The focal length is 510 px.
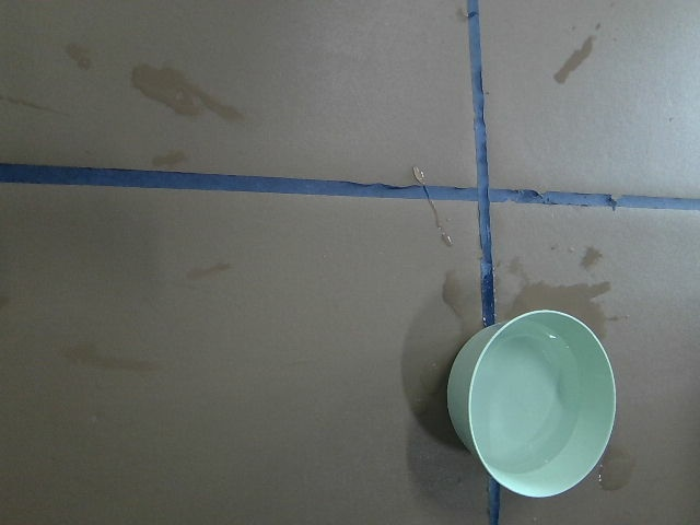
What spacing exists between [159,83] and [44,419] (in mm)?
198

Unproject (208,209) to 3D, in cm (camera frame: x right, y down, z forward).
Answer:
(-8.5, -3.4, 30.5)

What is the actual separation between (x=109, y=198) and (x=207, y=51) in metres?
0.107

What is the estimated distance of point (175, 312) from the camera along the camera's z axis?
0.296 metres

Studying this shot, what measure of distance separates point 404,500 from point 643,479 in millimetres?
217

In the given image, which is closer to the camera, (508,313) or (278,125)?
(278,125)

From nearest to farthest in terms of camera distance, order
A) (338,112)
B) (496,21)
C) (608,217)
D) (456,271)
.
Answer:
(338,112)
(456,271)
(496,21)
(608,217)

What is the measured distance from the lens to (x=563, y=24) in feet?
1.347

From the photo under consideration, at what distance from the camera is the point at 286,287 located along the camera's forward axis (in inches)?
12.57

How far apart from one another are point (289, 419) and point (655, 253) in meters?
0.336

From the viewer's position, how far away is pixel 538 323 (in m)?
0.353

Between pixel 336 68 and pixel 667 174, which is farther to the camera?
pixel 667 174

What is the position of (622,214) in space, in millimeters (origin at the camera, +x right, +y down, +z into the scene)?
(225, -42, 421)

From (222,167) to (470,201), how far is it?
0.579 ft

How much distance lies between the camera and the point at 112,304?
28.4cm

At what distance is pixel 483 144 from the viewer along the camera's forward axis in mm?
377

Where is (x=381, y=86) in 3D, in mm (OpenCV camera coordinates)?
(21, -123, 350)

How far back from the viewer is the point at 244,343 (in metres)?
0.309

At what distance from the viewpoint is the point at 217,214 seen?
0.307 metres

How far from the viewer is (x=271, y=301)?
1.036 ft

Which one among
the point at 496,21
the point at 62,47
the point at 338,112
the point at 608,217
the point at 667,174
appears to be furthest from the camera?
the point at 667,174

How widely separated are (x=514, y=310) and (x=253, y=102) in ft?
0.771

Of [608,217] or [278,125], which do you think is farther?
[608,217]
